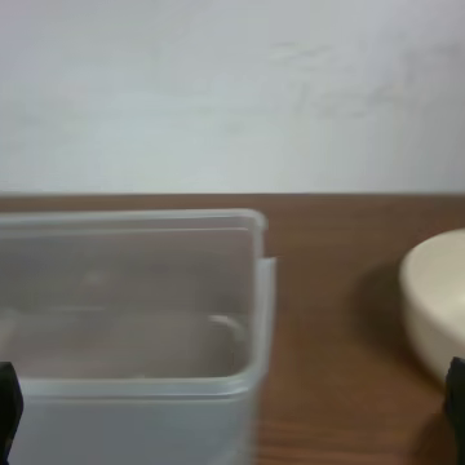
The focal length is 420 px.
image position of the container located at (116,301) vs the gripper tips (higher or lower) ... higher
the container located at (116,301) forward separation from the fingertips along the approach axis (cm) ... 25.8
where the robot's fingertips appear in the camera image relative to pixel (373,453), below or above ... above
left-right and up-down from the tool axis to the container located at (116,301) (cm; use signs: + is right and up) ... [-10.2, -15.3]
